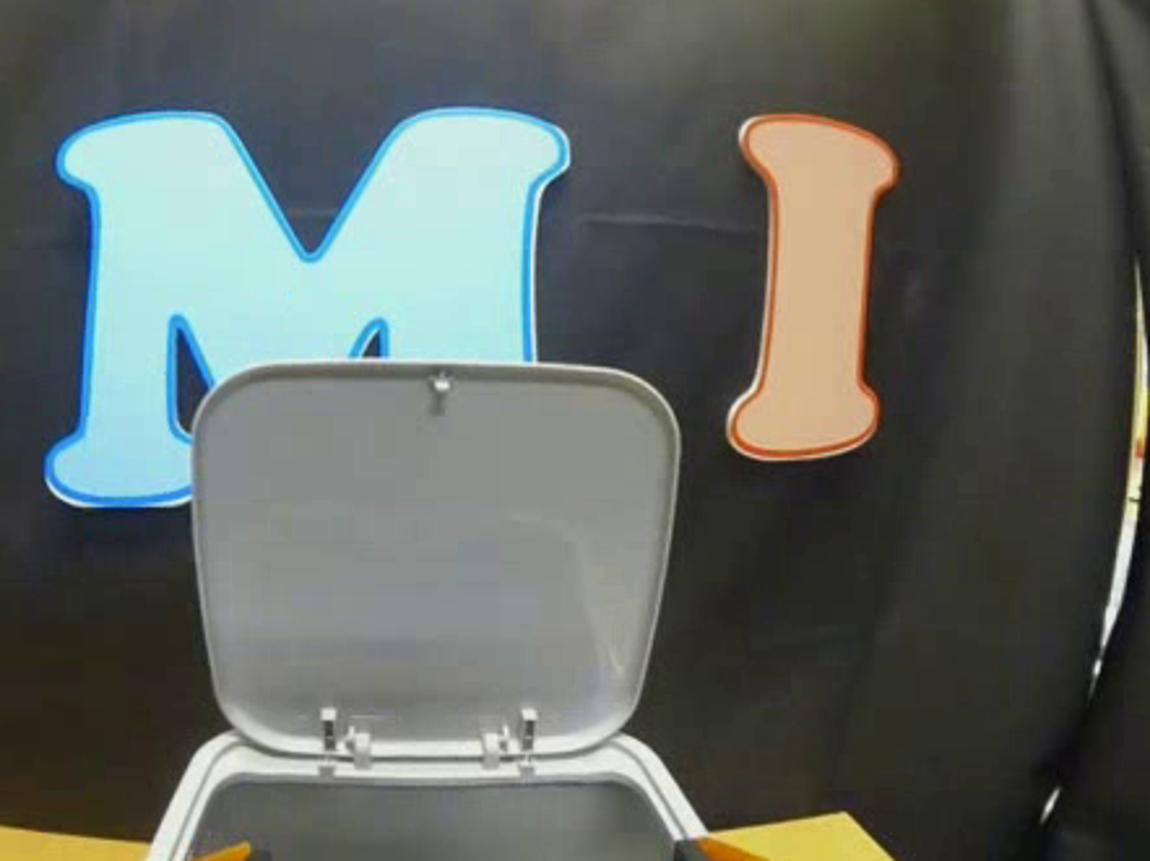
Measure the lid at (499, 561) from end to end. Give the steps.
Physical size ~ 18.3 cm
Endpoints: (199, 561), (664, 561)
Size in the image = 664 - 199 = 465 px
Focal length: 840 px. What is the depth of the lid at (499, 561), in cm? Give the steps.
Distance from the camera = focal length * physical size / size in the image = 840 * 18.3 / 465 = 33.1 cm
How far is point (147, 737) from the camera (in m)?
0.585
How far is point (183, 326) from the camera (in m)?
0.501
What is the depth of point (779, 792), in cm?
69.8
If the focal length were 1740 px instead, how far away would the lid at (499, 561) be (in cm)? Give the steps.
Distance from the camera = focal length * physical size / size in the image = 1740 * 18.3 / 465 = 68.5 cm
